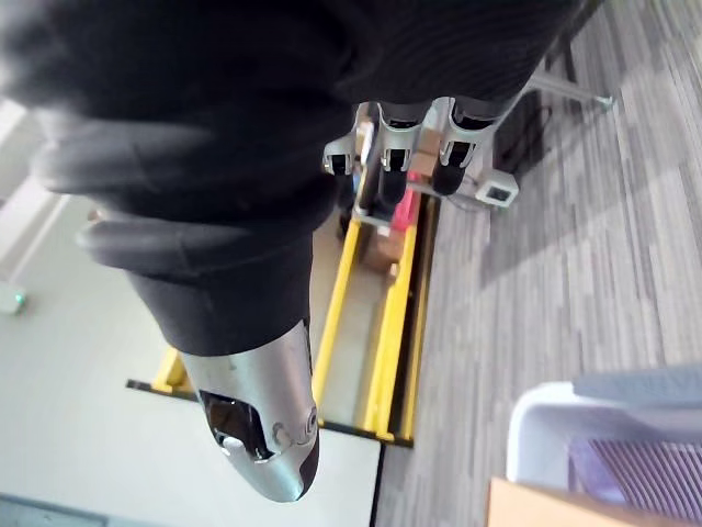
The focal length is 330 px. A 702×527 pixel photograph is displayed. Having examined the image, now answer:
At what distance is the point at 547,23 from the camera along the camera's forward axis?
0.228 feet

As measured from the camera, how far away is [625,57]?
3.318 feet

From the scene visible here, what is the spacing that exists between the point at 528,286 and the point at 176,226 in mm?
1337

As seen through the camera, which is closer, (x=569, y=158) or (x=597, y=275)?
(x=597, y=275)

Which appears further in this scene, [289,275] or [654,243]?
[654,243]

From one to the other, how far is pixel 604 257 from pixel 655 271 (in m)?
0.150

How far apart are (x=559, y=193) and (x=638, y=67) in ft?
1.290

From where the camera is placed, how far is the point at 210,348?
0.069 meters

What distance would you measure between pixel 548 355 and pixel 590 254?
1.044 ft

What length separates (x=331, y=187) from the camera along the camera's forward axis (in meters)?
0.056

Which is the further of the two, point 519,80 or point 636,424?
point 636,424

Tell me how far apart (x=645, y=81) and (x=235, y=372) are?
1.336 metres

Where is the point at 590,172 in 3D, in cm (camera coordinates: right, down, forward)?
(77.4, -32.0, 104.2)

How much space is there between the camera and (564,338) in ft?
3.188

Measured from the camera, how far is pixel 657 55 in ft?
2.930

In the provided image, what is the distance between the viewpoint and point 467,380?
1.423 metres

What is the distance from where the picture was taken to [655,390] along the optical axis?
23.6 centimetres

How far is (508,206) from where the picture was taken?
1471mm

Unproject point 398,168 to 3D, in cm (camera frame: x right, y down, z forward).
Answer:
(3.0, -5.8, 17.9)

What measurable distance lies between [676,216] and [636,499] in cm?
75.3

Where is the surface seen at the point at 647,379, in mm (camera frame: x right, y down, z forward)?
(235, 80, 255)

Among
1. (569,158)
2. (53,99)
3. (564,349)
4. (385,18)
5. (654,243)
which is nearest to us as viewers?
(53,99)

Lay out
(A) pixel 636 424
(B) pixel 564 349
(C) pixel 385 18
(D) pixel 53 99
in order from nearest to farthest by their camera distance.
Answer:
1. (D) pixel 53 99
2. (C) pixel 385 18
3. (A) pixel 636 424
4. (B) pixel 564 349
